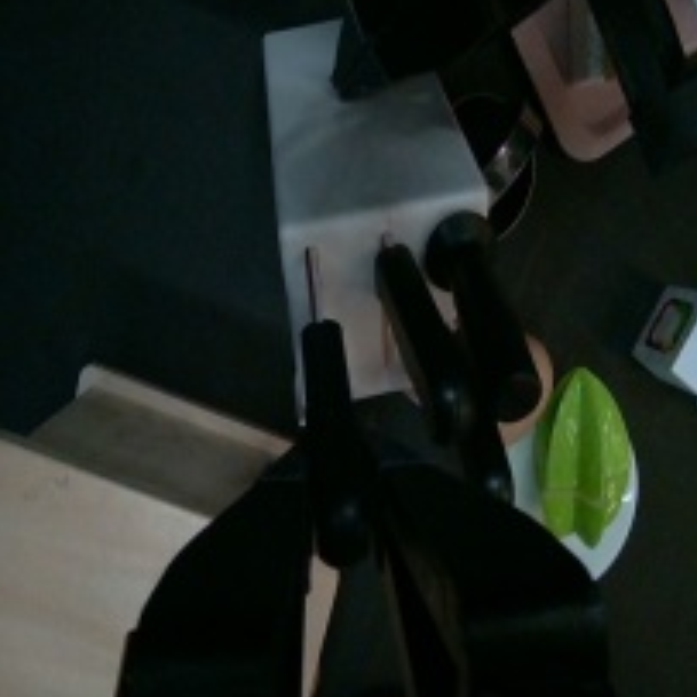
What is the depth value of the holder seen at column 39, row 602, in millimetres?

~213 millimetres

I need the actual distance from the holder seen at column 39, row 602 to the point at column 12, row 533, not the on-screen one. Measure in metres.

~0.024 metres

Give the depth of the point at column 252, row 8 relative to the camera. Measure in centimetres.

~29.1 centimetres

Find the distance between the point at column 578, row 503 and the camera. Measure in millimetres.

~300 millimetres

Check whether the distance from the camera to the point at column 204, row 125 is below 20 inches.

yes

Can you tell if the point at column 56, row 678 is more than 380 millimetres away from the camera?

no

